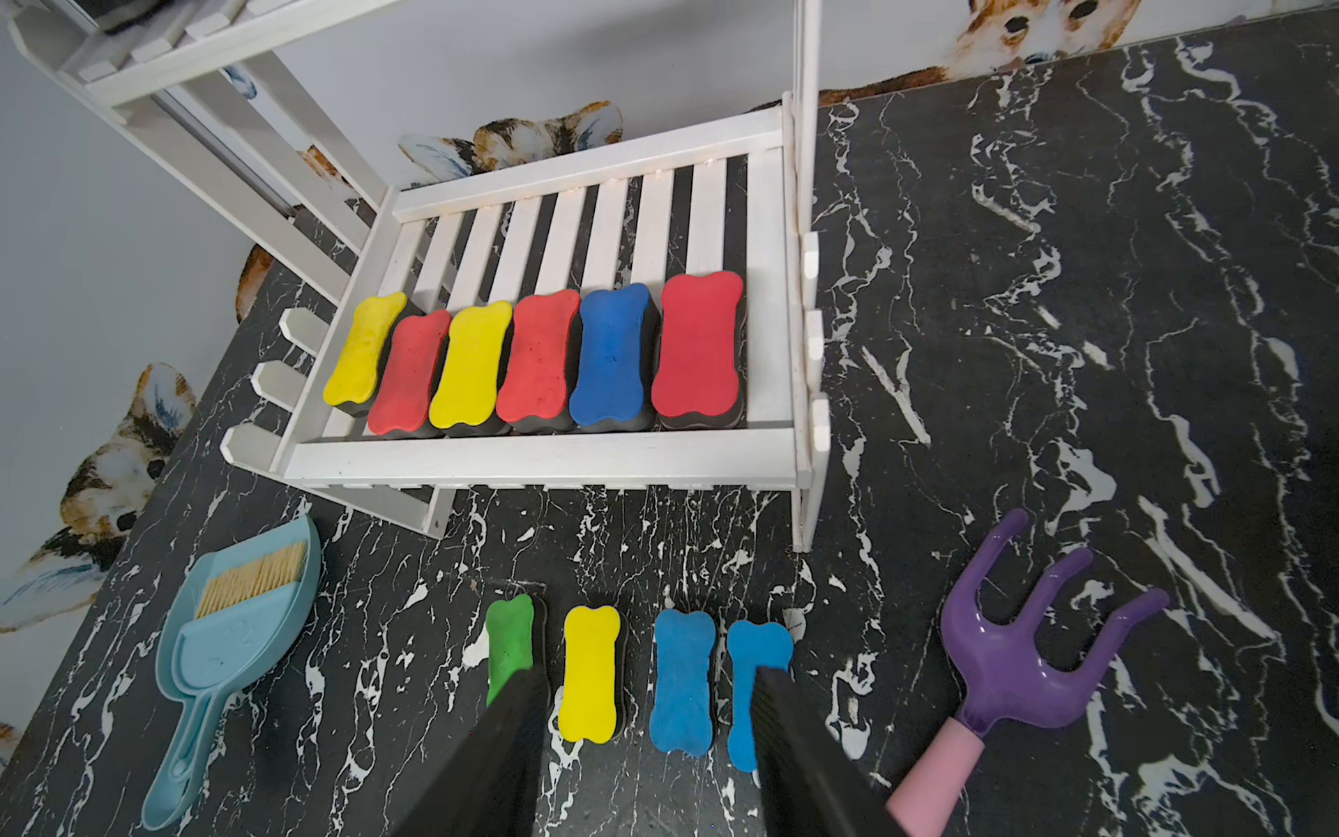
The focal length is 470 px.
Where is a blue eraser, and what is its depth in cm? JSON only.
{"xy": [685, 632], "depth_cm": 28.7}
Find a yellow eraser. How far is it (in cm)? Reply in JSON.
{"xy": [588, 713], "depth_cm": 28.5}
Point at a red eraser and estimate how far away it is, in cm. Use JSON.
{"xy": [397, 413], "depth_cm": 24.5}
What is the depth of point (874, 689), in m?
0.266
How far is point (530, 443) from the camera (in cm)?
22.6
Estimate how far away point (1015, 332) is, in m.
0.321
